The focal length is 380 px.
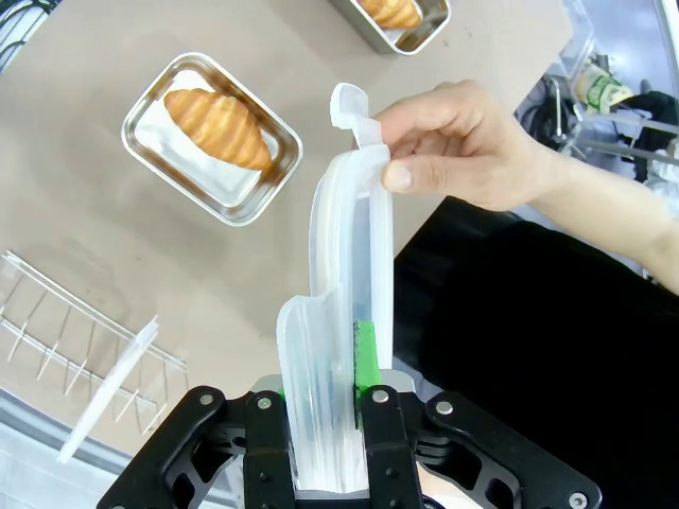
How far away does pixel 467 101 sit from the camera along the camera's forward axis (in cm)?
20.8

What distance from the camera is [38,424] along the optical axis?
3.954 ft

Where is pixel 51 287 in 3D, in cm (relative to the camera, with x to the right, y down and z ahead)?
(-36.0, 3.2, 38.7)

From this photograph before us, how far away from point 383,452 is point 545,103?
2.29 metres

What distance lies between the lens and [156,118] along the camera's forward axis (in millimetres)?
387

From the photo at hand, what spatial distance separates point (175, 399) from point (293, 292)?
243 mm

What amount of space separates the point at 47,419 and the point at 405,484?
183.1 cm

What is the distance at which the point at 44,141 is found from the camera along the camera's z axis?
0.33 metres

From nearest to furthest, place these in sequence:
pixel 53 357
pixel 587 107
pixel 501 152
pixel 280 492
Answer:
pixel 280 492, pixel 501 152, pixel 53 357, pixel 587 107

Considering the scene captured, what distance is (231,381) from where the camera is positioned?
1.803 feet

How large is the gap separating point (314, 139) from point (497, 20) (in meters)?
0.41

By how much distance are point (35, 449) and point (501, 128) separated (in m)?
1.89

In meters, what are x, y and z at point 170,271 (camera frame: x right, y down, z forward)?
(-0.214, 0.012, 0.456)

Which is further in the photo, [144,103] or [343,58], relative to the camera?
[343,58]

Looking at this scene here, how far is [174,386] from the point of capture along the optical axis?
509 millimetres

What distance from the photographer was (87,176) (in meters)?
0.37

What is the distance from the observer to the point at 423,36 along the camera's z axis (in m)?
0.46

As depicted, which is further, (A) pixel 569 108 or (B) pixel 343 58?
(A) pixel 569 108

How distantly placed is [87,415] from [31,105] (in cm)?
34.3

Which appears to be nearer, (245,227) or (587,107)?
(245,227)

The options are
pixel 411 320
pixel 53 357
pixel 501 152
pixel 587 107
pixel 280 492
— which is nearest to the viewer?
pixel 280 492

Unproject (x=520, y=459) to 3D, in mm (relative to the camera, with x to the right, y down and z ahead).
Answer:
(43, 47, 77)

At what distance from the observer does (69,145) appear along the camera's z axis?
0.35 meters
